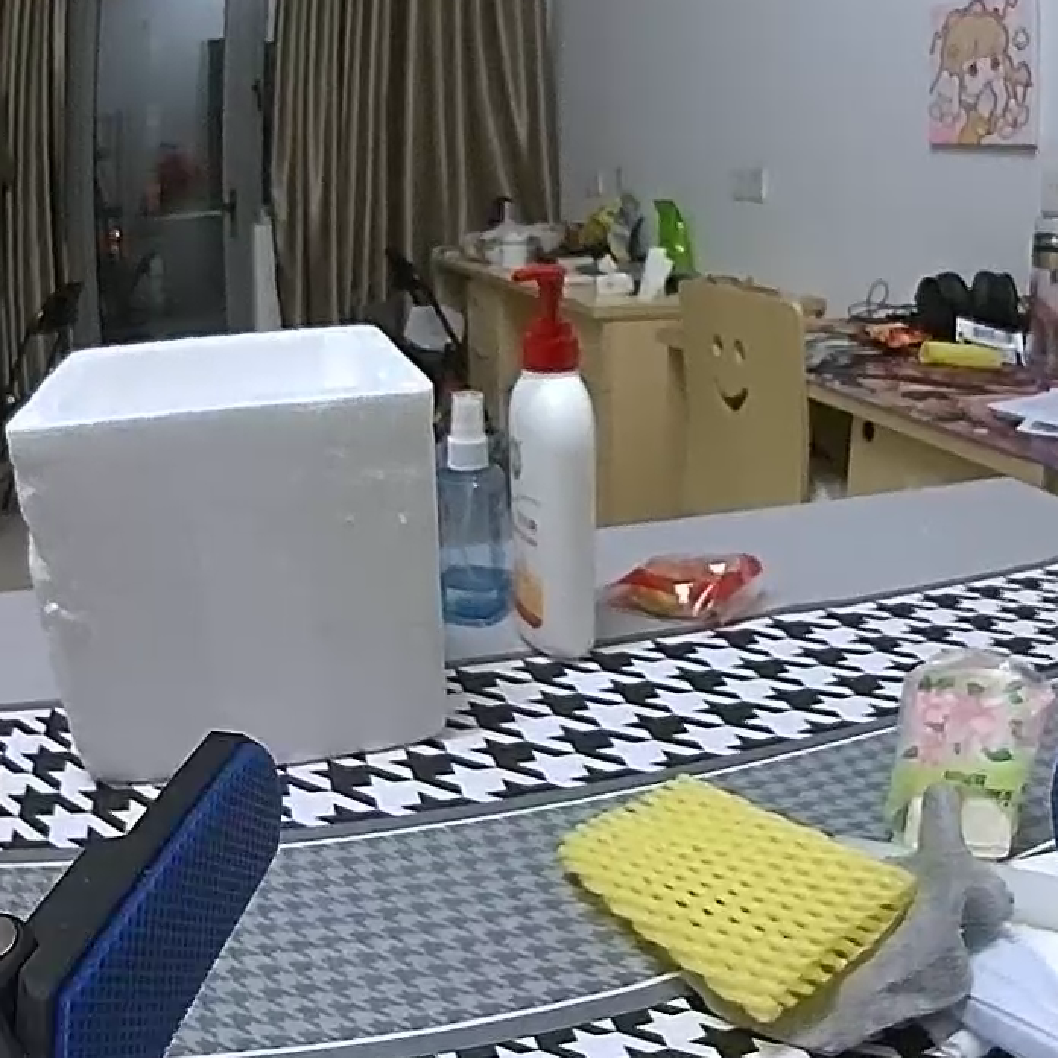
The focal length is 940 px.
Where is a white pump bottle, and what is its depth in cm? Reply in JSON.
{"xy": [552, 471], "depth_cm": 44.8}
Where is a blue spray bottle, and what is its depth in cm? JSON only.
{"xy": [471, 532], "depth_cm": 50.0}
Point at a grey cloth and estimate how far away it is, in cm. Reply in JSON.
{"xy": [912, 958], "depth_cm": 22.7}
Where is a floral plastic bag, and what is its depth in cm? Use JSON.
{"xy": [973, 738], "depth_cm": 31.7}
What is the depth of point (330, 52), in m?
3.348
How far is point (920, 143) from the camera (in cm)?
178.8
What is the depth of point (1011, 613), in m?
0.535
